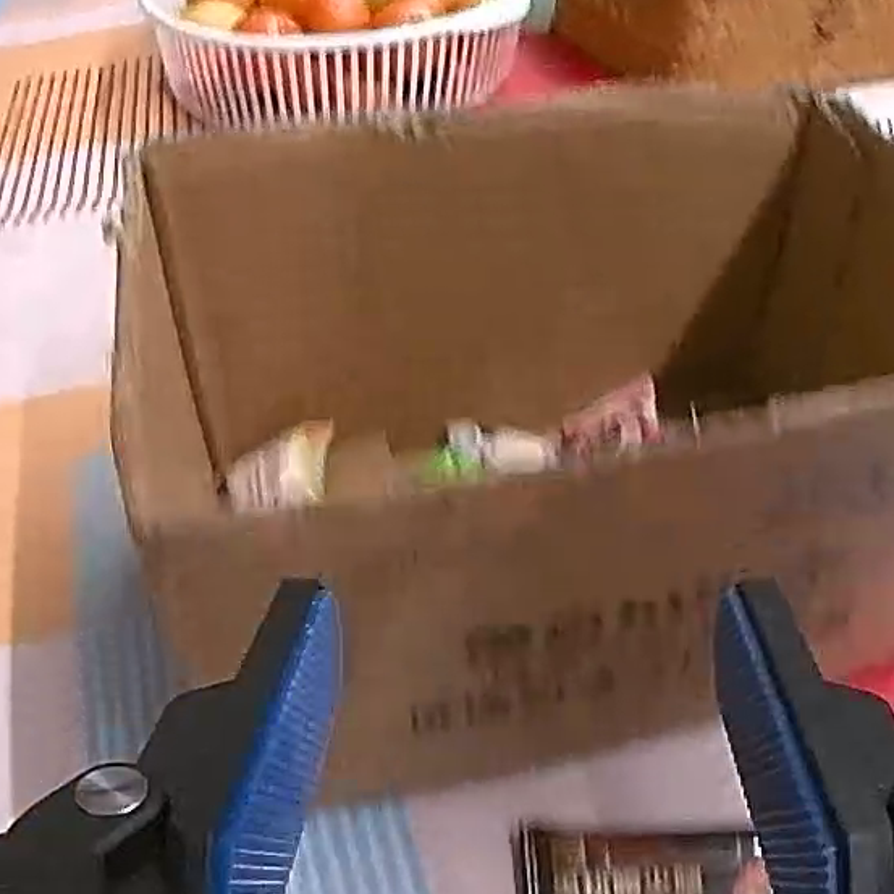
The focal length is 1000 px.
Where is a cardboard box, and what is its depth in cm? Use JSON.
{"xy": [865, 351], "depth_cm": 33.4}
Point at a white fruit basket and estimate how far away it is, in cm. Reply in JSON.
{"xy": [236, 81], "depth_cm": 53.2}
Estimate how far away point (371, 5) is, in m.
0.597
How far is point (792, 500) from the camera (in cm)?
22.1
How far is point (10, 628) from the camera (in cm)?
31.7
